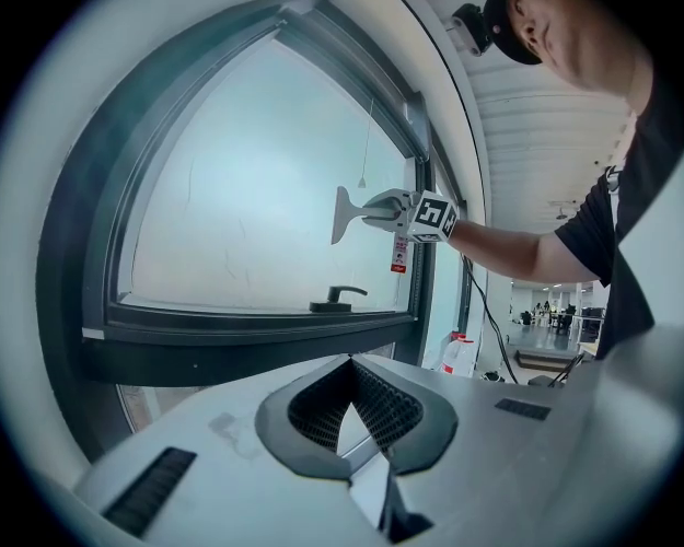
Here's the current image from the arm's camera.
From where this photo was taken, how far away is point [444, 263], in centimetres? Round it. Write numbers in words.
One hundred twenty-three centimetres.

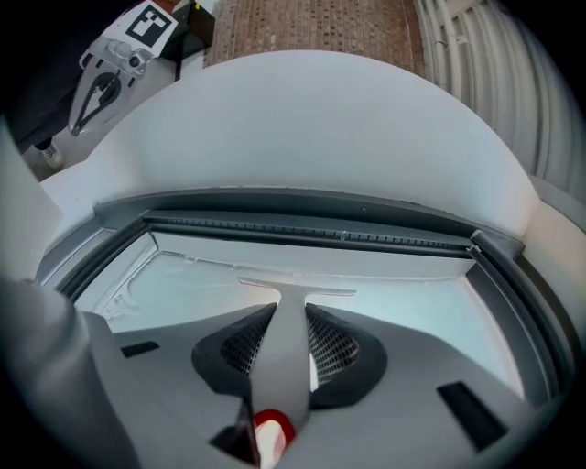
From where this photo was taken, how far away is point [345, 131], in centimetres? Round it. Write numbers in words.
Nineteen centimetres.

